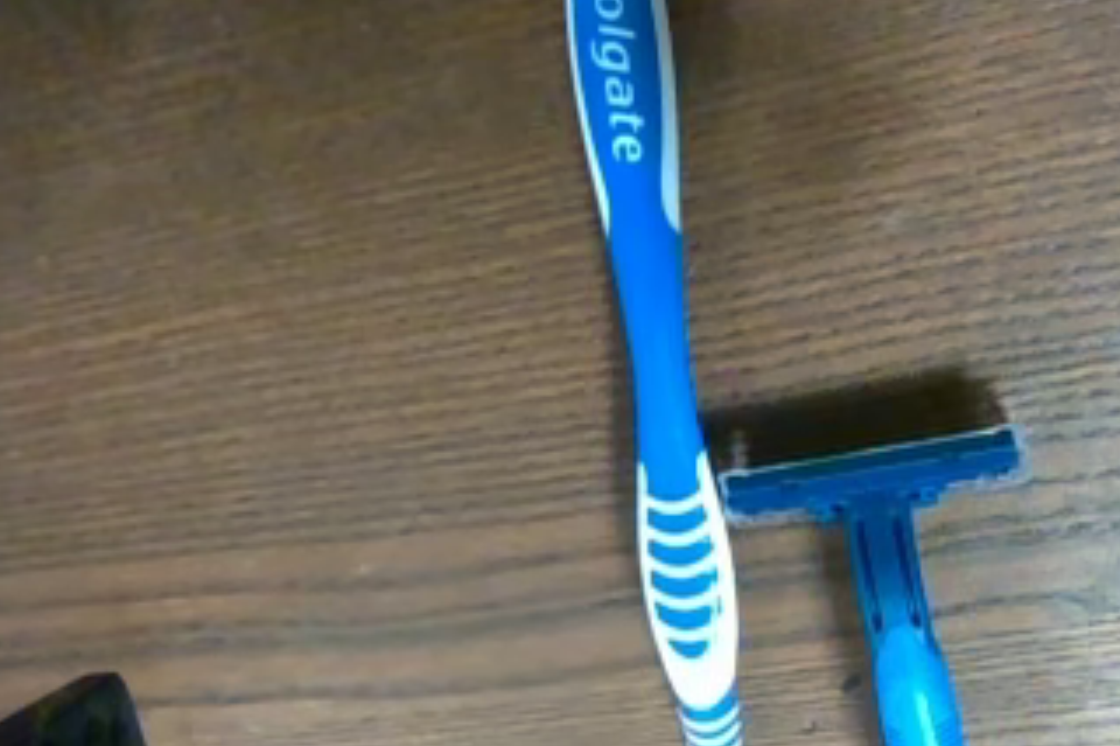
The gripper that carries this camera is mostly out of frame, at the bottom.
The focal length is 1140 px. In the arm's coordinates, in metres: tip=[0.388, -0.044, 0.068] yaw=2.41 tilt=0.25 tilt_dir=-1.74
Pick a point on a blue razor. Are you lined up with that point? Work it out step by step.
Blue razor: pixel (890, 576)
Going straight down, the gripper lands at: (752, 471)
Error right in the picture: about 0.019 m
Error up in the picture: about -0.012 m
Picture right, in the arm's axes = (cos(yaw), sin(yaw)) = (cos(2.41), sin(2.41)) = (-0.744, 0.668)
Picture up, in the arm's axes = (-sin(yaw), cos(yaw)) = (-0.668, -0.744)
Move = error right * picture right + error up * picture up = 0.019 * (-0.744, 0.668) + (-0.012) * (-0.668, -0.744) = (-0.006, 0.022) m
Goal = tip + move = (0.388, -0.044) + (-0.006, 0.022) = (0.382, -0.022) m
Distance to move = sqrt((-0.006)^2 + 0.022^2) = 0.023 m
Lined up (within 0.02 m)? 0.023 >= 0.02, so no
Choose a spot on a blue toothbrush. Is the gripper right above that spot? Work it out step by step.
Blue toothbrush: pixel (666, 467)
Going straight down, the gripper lands at: (752, 471)
Error right in the picture: about -0.011 m
Error up in the picture: about 0.001 m
Picture right, in the arm's axes = (cos(yaw), sin(yaw)) = (cos(2.41), sin(2.41)) = (-0.744, 0.668)
Picture up, in the arm's axes = (-sin(yaw), cos(yaw)) = (-0.668, -0.744)
Move = error right * picture right + error up * picture up = -0.011 * (-0.744, 0.668) + 0.001 * (-0.668, -0.744) = (0.008, -0.008) m
Goal = tip + move = (0.388, -0.044) + (0.008, -0.008) = (0.396, -0.052) m
Distance to move = sqrt(0.008^2 + (-0.008)^2) = 0.011 m
Lined up (within 0.02 m)? 0.011 < 0.02, so yes
